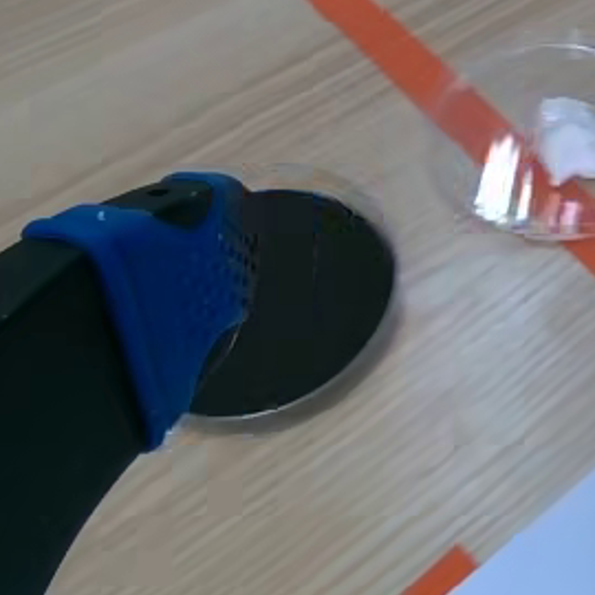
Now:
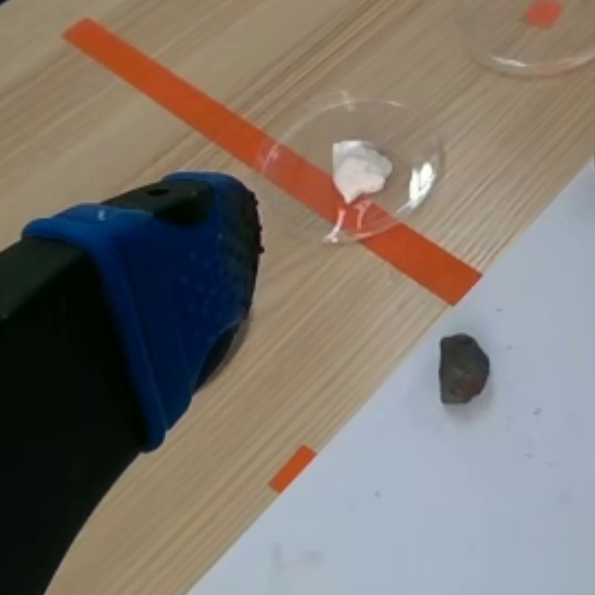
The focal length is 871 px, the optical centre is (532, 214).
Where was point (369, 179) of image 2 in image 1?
[591, 158]
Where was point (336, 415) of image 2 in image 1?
[514, 506]
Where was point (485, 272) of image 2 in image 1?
out of view
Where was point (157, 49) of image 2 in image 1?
out of view
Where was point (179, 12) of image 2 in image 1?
out of view
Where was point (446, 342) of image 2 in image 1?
out of view
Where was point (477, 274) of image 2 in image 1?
out of view
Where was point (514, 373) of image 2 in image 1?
out of view
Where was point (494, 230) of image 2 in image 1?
out of view
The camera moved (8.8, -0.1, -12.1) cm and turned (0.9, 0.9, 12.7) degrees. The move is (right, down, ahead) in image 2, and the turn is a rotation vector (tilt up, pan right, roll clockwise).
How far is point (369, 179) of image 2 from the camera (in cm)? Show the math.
In image 1: (591, 158)
Lens distortion: small
Without the rotation = (591, 158) rotated by (-0.9, -0.9, -12.7) degrees = (565, 162)
Shift in x = 565 - 369 = 196 px
Pixels from centre = 565 - 532 = 33 px
Depth = (focal length · move right - pixels from centre · move ahead) / shift = (871 · 8.8 - 33 · (-12.1)) / 196 = (7664.8 - (-399.3)) / 196 = 8064.1 / 196 = 41.1 cm
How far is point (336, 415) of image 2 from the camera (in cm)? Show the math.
In image 1: (514, 506)
Lens distortion: small
Without the rotation = (514, 506) rotated by (-0.9, -0.9, -12.7) degrees = (567, 519)
Shift in x = 567 - 336 = 231 px
Pixels from centre = 567 - 532 = 35 px
Depth = (focal length · move right - pixels from centre · move ahead) / shift = (871 · 8.8 - 35 · (-12.1)) / 231 = (7664.8 - (-423.5)) / 231 = 8088.3 / 231 = 35.0 cm
